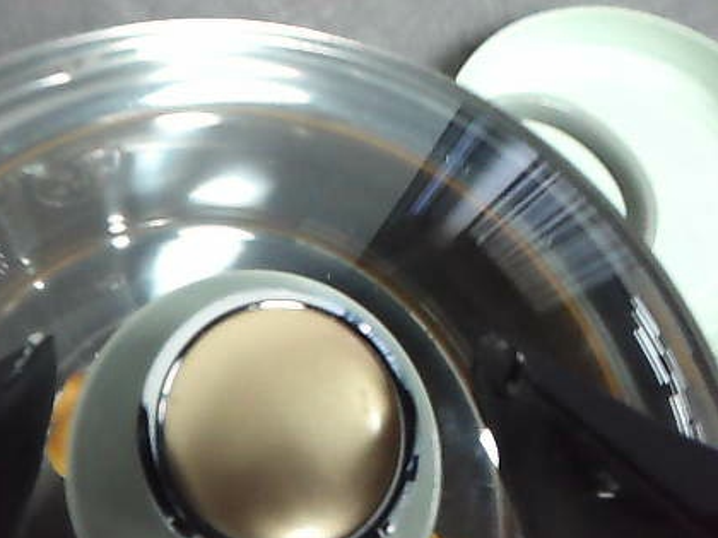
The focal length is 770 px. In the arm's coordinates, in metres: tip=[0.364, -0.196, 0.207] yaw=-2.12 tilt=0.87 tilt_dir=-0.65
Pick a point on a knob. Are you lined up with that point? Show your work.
Knob: at (286, 431)
Where the gripper would land if lowered vertically: (267, 359)
Offset right in the image ≈ 0.003 m
Offset up in the image ≈ -0.014 m
Image right, in the arm's axes = (cos(yaw), sin(yaw)) = (cos(-2.12), sin(-2.12)) = (-0.522, -0.853)
Image up, in the arm's axes = (-sin(yaw), cos(yaw)) = (0.853, -0.522)
Move = offset right · image right + offset up · image up = 0.003 · (-0.522, -0.853) + (-0.014) · (0.853, -0.522) = (-0.014, 0.005) m
New position = tip + move = (0.364, -0.196) + (-0.014, 0.005) = (0.350, -0.191) m
Distance to move = √((-0.014)² + 0.005²) = 0.015 m
Lined up (within 0.02 m)? 0.015 < 0.02, so yes
